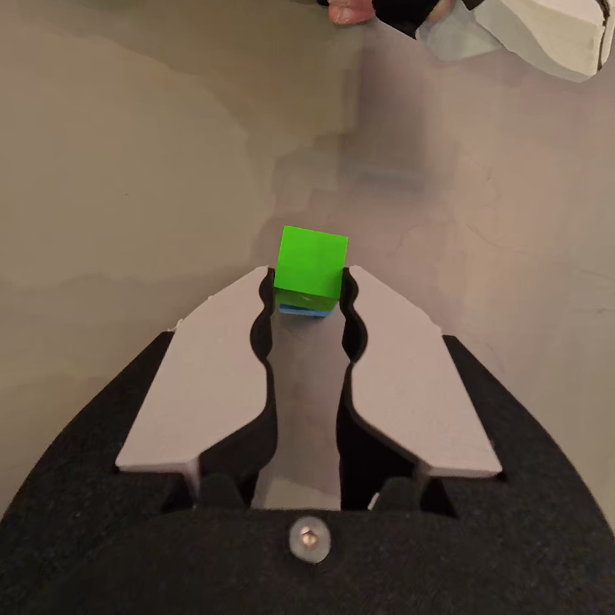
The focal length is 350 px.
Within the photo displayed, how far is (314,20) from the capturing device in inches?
8.00

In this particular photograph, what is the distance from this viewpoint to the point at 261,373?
8.1 centimetres

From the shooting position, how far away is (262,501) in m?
0.173

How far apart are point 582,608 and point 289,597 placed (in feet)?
0.129

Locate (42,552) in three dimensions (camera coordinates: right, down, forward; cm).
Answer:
(-3.9, 3.6, 5.2)

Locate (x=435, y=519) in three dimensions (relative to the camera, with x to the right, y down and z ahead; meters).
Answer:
(0.019, 0.031, 0.053)

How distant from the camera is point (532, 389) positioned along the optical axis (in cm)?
18.9

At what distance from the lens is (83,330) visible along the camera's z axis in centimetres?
17.5

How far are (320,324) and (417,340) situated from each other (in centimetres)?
9.5

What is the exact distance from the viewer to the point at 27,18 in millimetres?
190

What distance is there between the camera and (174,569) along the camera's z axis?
4.7 centimetres

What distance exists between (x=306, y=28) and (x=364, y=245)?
13.6 centimetres

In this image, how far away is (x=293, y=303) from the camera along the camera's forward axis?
14.7 centimetres

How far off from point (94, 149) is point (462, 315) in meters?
0.219

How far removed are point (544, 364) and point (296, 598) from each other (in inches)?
7.72

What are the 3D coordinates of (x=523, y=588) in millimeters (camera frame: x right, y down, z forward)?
(28, 36, 46)

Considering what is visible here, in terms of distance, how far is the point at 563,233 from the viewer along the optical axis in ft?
0.655
